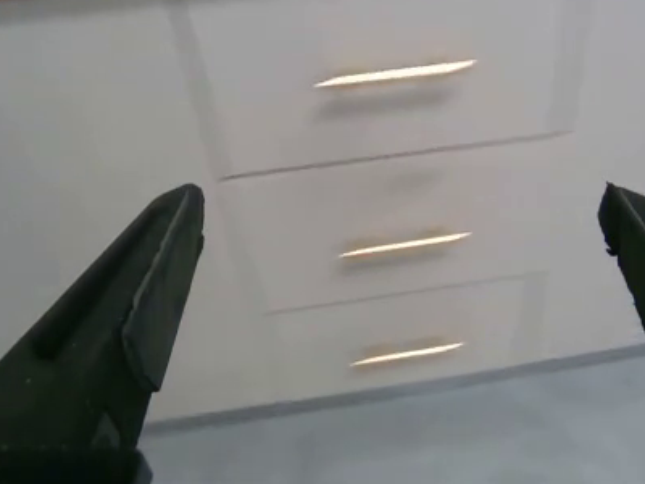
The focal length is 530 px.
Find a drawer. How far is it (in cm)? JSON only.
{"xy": [295, 28], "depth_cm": 49.8}
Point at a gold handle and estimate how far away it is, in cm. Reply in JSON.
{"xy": [418, 71], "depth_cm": 52.6}
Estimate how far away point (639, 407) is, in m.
0.89
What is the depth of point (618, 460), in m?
0.82
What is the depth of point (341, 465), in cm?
85.5
